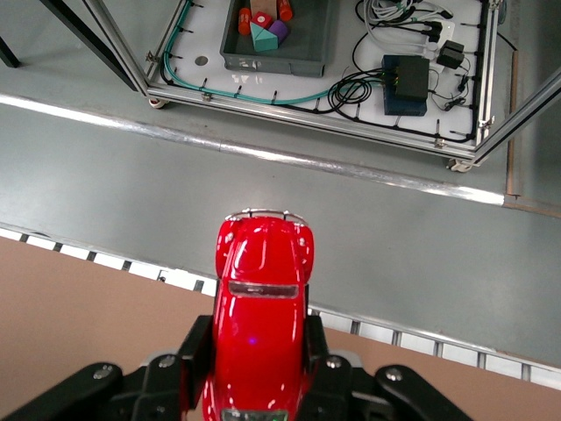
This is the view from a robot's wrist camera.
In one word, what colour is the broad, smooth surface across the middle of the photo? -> Grey
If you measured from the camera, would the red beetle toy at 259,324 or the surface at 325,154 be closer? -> the red beetle toy at 259,324
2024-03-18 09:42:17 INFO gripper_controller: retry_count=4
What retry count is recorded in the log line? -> The retry count is 4.
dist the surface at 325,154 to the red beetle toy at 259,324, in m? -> ~1.11 m
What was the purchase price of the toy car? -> The price of the toy car cannot be determined from the photo.
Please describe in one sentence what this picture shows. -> A black gripper holds a shiny red toy car above a grey surface, with a metal frame containing cables, electronics and a dark bin of colourful blocks at the top.
